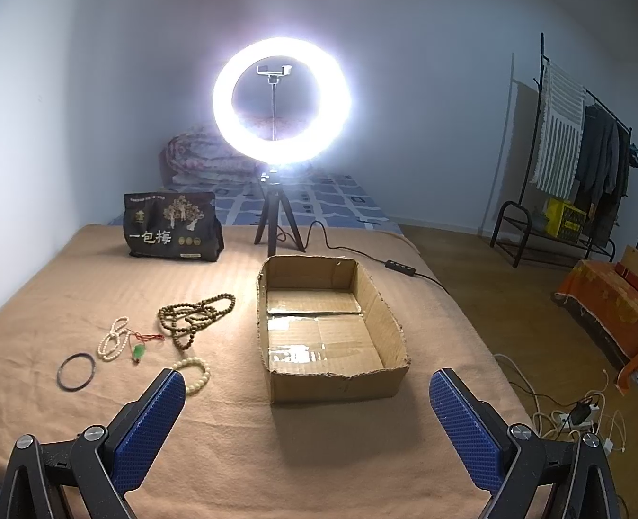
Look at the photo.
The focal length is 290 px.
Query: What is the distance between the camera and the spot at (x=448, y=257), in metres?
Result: Its depth is about 1.618 m.
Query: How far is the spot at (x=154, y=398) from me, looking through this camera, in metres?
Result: It's about 0.076 m away.
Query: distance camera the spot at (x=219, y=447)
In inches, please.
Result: 9.6 in from the camera.
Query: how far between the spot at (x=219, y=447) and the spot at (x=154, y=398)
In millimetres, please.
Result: 230 mm
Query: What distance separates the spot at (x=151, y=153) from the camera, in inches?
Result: 43.0 in, roughly.
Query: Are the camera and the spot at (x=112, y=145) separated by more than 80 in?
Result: no
